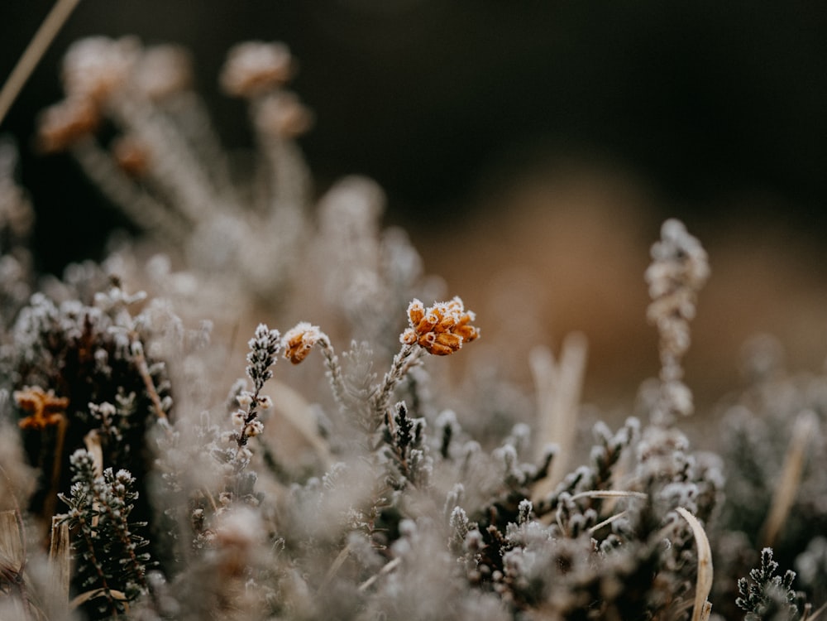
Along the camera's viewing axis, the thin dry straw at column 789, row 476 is 284 mm out.
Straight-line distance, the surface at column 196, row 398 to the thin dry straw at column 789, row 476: 158 mm.
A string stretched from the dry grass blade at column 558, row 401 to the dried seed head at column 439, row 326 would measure 91 mm.
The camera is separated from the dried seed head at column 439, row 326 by 220 mm.
